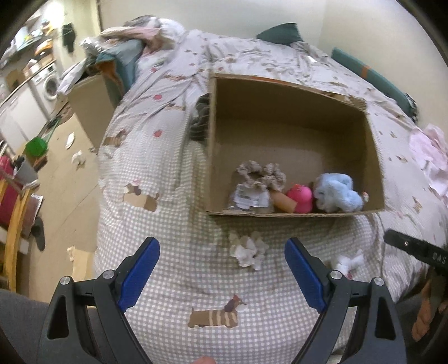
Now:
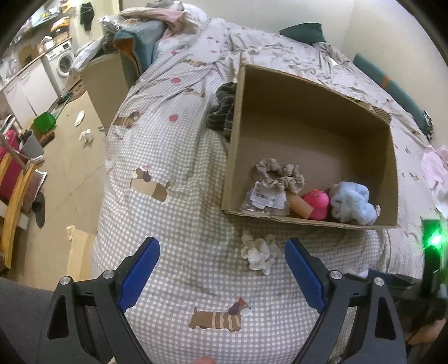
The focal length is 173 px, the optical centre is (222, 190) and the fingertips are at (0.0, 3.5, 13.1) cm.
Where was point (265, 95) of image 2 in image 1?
[238, 102]
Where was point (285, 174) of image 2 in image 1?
[265, 173]
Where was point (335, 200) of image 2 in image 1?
[318, 192]
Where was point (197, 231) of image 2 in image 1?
[187, 236]
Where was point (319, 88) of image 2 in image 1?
[292, 88]
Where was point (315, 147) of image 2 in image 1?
[295, 144]
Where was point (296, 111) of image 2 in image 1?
[271, 113]
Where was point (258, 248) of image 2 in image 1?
[244, 245]
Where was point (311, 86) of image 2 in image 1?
[284, 87]
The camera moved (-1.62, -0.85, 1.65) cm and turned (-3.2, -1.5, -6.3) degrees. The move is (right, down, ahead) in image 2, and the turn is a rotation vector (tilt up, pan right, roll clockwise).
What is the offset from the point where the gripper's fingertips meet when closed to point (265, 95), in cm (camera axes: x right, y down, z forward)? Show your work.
Match in image 1: (238, 102)
Lens distortion: too large to triangulate
Depth by eye ~ 23.0 cm
Right of the camera ~ 6.6 cm
Down from the camera ~ -14.5 cm
From the fingertips = (right, down, depth) - fingertips = (6.6, -14.5, 23.0) - (0.0, 3.5, 13.1) = (6.6, -18.0, 9.9) cm
Between the fingers? no
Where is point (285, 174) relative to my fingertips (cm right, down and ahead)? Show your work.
Match in image 1: (265, 173)
Lens distortion: too large to triangulate
Depth by eye ~ 25.5 cm
Right of the camera ~ 9.8 cm
Down from the camera ~ -2.5 cm
From the fingertips = (right, down, depth) - fingertips = (9.8, -2.5, 25.5) - (0.0, 3.5, 13.1) = (9.8, -6.0, 12.4) cm
Between the fingers? no
